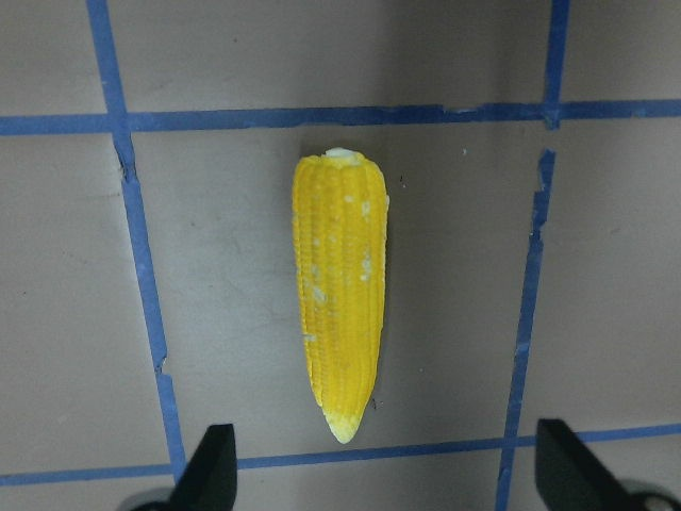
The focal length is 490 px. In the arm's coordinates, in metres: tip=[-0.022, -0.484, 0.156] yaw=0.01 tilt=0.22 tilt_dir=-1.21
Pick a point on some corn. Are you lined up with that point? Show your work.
Corn: at (338, 186)
Going straight down, the gripper lands at: (352, 304)
Error right in the image ≈ -0.005 m
Error up in the image ≈ 0.063 m
Image right, in the arm's axes = (cos(yaw), sin(yaw)) = (cos(0.01), sin(0.01)) = (1.000, 0.010)
Image up, in the arm's axes = (-sin(yaw), cos(yaw)) = (-0.010, 1.000)
Move = error right × image right + error up × image up = -0.005 × (1.000, 0.010) + 0.063 × (-0.010, 1.000) = (-0.006, 0.063) m
Goal = tip + move = (-0.022, -0.484) + (-0.006, 0.063) = (-0.028, -0.421) m
Distance to move = √((-0.006)² + 0.063²) = 0.063 m
Lined up (within 0.02 m)? 0.063 ≥ 0.02, so no
